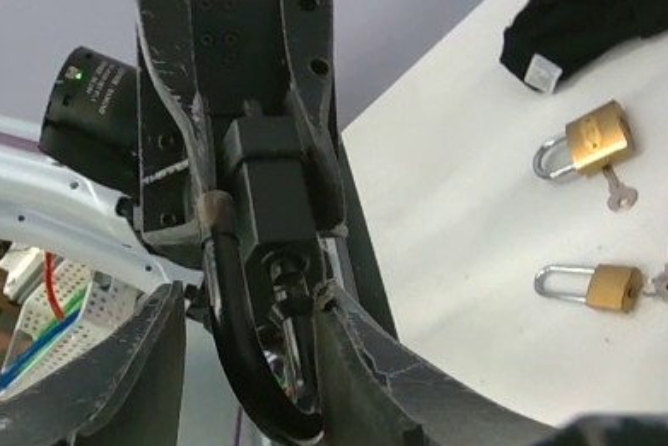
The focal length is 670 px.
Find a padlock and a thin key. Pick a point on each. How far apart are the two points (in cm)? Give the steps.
Padlock: at (597, 139), depth: about 47.9 cm
Thin key: at (621, 195), depth: about 46.0 cm
Offset in the image plane: about 4.2 cm
Depth offset = 47.9 - 46.0 = 1.9 cm
Straight-line distance = sqrt(offset in the image plane^2 + depth offset^2) = sqrt(4.2^2 + 1.9^2) = 4.6 cm
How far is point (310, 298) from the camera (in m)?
0.163
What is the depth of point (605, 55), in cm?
53.1
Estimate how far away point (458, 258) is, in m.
0.551
